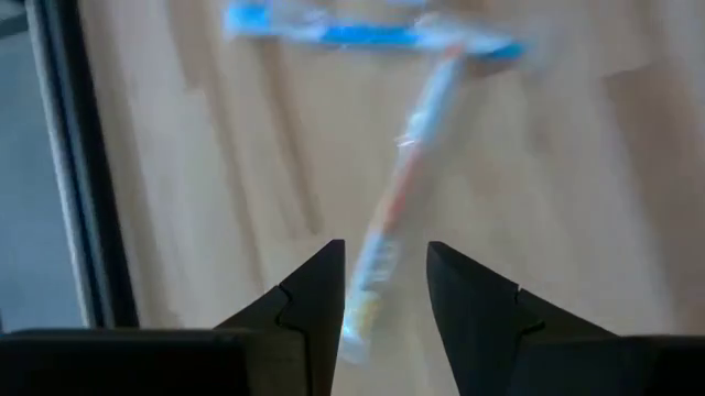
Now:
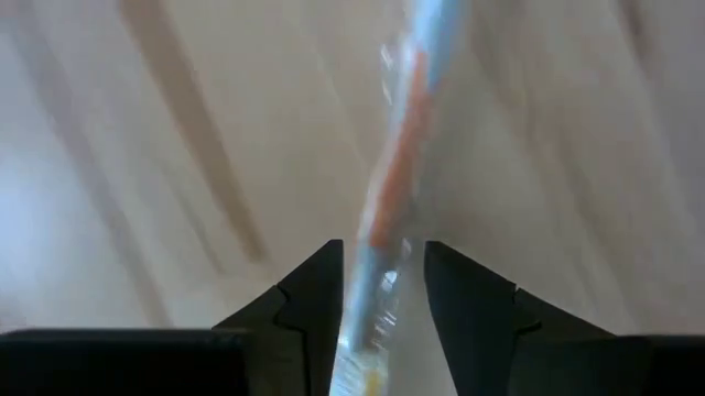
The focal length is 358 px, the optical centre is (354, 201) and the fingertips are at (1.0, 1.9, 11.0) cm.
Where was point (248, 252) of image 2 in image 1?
[310, 228]
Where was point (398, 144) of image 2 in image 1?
[401, 180]
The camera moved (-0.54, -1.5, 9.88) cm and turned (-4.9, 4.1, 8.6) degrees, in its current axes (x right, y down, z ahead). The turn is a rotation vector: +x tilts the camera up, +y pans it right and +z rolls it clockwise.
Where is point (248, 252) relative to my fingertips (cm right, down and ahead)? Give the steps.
Same point in image 1: (310, 228)
Lens distortion: small
With the camera's turn undone = (310, 228) rotated by (4.9, -4.1, -8.6) degrees = (286, 206)
Disparity in y = 206 − 252 = -46 px
Pixels from centre = 206 − 201 = 5 px
Depth = (focal length × move down − pixels from centre × move ahead) ÷ disparity = (358 × (-1.5) − 5 × 9.88) ÷ (-46) = (-537 − 49.4) ÷ (-46) = -586.4 ÷ (-46) = 12.7 cm
Right of the camera = (x − centre x) × depth ÷ focal length = (248 − 354) × 12.7 ÷ 358 = -3.8 cm
Down from the camera = (y − centre y) × depth ÷ focal length = (252 − 201) × 12.7 ÷ 358 = 1.8 cm
From the fingertips = (right, down, depth) − fingertips = (-3.8, 1.8, 12.7) − (1.0, 1.9, 11.0) = (-4.8, -0.1, 1.7) cm
If I closed now, would that point be between the fingertips? no
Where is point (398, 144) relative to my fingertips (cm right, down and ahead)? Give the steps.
Same point in image 1: (401, 180)
Lens distortion: small
With the camera's turn undone = (401, 180) rotated by (4.9, -4.1, -8.6) degrees = (370, 144)
Disparity in x = 370 − 398 = -28 px
Pixels from centre = 370 − 354 = 16 px
Depth = (focal length × move right − pixels from centre × move ahead) ÷ disparity = (358 × (-0.54) − 16 × 9.88) ÷ (-28) = (-193.32 − 158.08) ÷ (-28) = -351.4 ÷ (-28) = 12.5 cm
Right of the camera = (x − centre x) × depth ÷ focal length = (398 − 354) × 12.5 ÷ 358 = 1.5 cm
Down from the camera = (y − centre y) × depth ÷ focal length = (144 − 201) × 12.5 ÷ 358 = -2.0 cm
From the fingertips = (right, down, depth) − fingertips = (1.5, -2.0, 12.5) − (1.0, 1.9, 11.0) = (0.5, -3.9, 1.5) cm
If I closed now, would that point be between the fingertips? no
